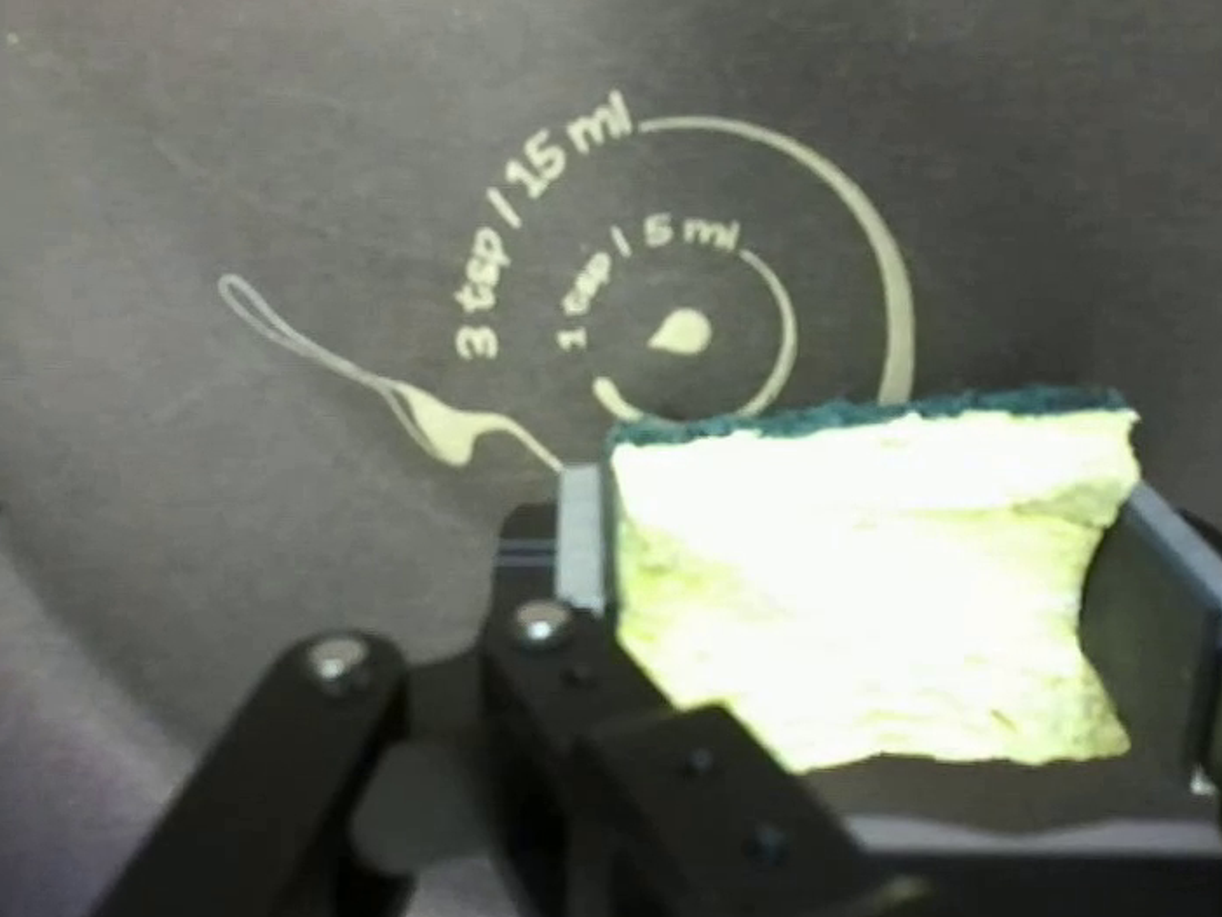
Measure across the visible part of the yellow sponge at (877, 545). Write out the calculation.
Real span ≈ 4.4 cm
Edges: (870, 405), (889, 755)
Span in pixels = √((889 - 870)² + (755 - 405)²) = 351 px
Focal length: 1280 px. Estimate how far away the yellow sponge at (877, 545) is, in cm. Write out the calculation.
Distance = focal length · real span / span in pixels = 1280 · 4.4 / 351 = 16.0 cm
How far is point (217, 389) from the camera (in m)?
0.188
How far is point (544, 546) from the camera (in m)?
0.150
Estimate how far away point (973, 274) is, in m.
0.163
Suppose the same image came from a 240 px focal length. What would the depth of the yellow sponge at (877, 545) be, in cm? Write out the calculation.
Distance = focal length · real span / span in pixels = 240 · 4.4 / 351 = 3.0 cm
